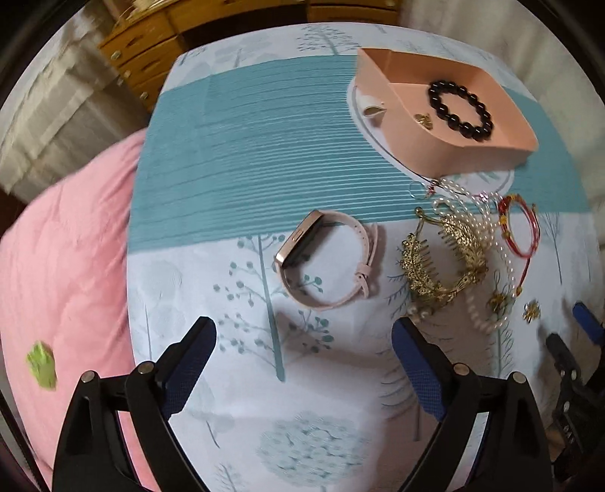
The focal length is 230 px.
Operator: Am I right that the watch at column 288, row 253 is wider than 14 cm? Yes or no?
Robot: no
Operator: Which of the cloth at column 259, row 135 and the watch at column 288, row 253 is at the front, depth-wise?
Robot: the watch
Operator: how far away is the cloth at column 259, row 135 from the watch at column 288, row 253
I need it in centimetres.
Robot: 12.0 cm
